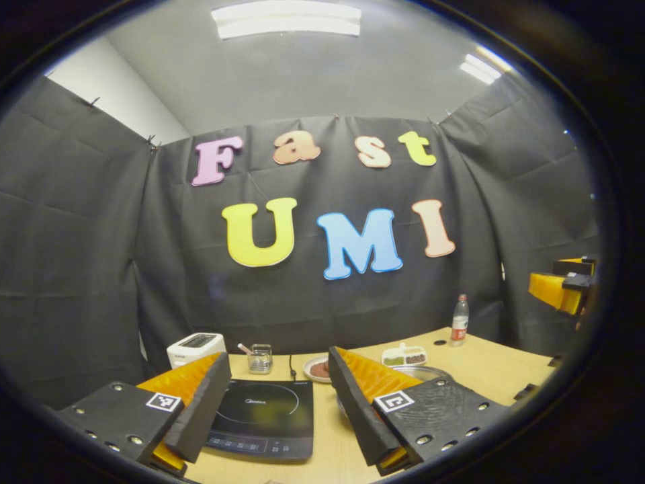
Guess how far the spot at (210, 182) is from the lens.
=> 96.0 centimetres.
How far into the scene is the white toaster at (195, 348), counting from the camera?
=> 49.6 centimetres.
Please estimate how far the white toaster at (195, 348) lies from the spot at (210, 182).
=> 89.0 centimetres.
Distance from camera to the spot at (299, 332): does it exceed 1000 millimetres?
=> No.
